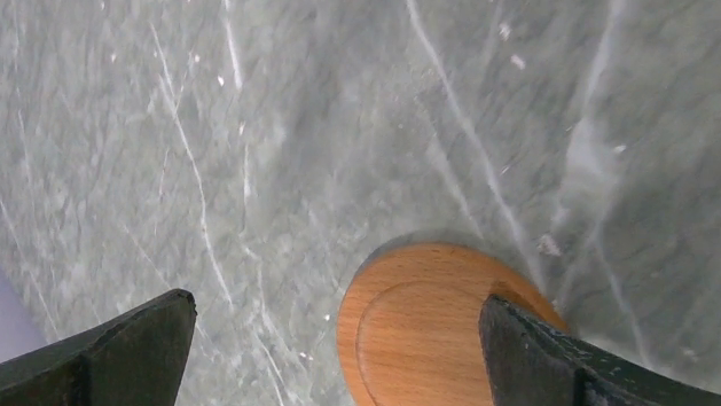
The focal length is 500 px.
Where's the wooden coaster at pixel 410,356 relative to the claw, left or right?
right
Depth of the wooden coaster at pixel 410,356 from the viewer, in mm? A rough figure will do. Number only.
177
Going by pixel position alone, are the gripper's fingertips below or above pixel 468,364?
above
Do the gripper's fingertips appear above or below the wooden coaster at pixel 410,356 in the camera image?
above
